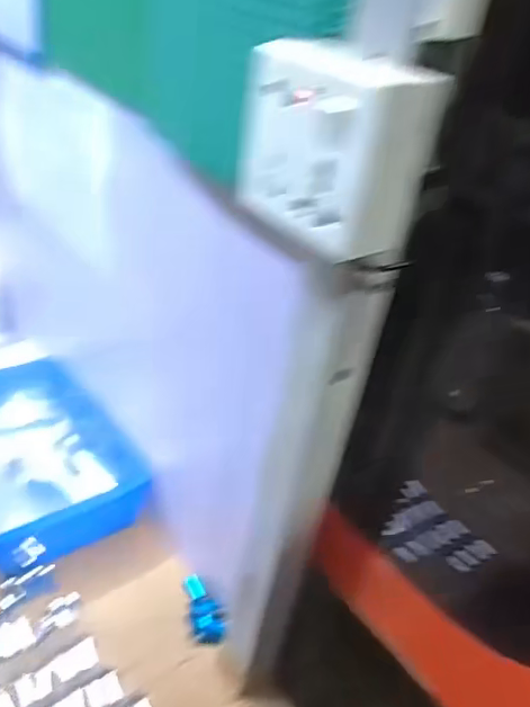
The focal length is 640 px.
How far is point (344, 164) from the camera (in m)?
0.306
